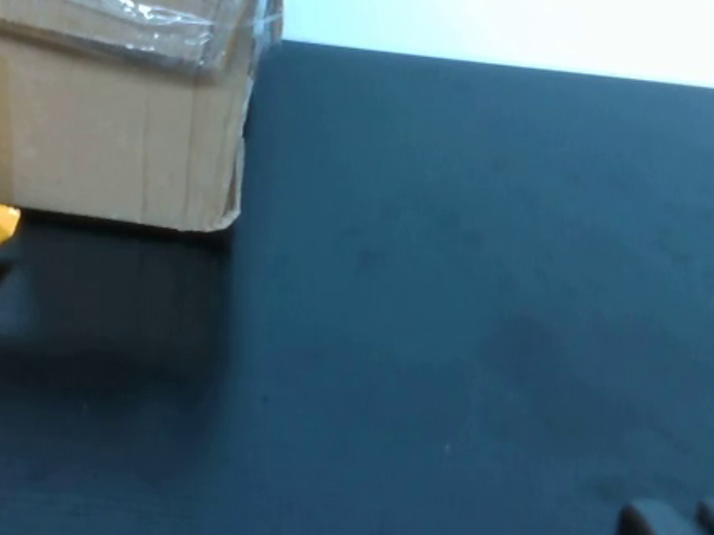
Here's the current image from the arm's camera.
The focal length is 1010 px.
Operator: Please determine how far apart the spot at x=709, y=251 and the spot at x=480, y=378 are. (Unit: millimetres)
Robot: 186 mm.
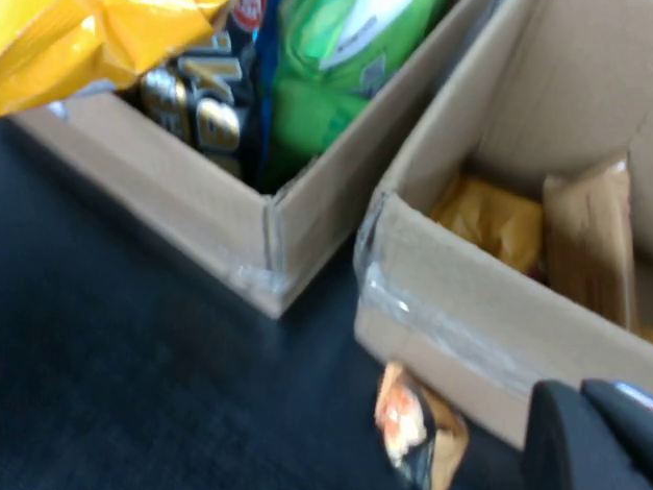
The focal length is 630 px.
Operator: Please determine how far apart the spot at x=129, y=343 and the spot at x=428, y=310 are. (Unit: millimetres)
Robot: 209 mm.
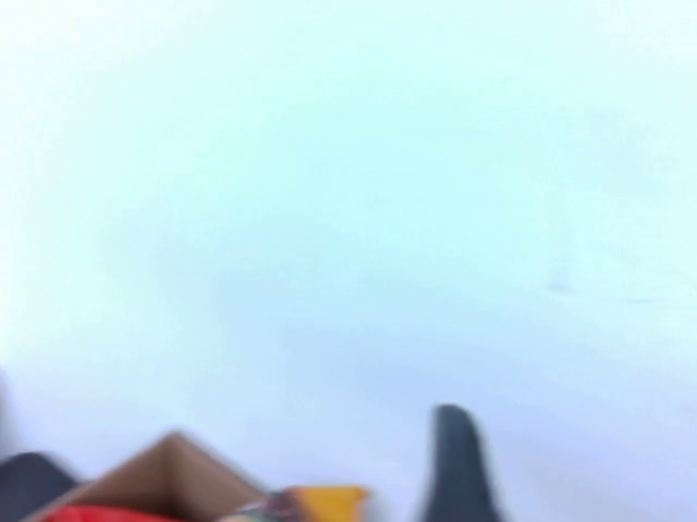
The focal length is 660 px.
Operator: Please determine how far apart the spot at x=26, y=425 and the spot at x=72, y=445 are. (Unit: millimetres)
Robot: 69 mm.
